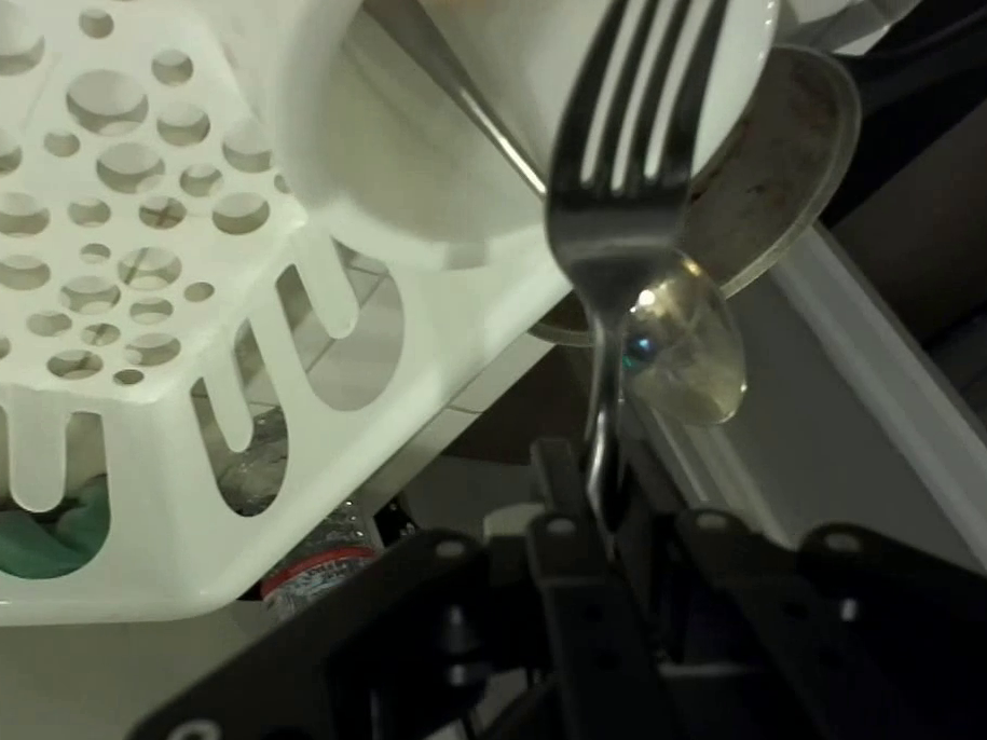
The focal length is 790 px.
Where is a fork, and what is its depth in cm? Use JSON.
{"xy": [615, 222], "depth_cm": 14.5}
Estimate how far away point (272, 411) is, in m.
0.36
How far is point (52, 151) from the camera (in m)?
0.27
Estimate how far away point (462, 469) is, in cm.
266.1
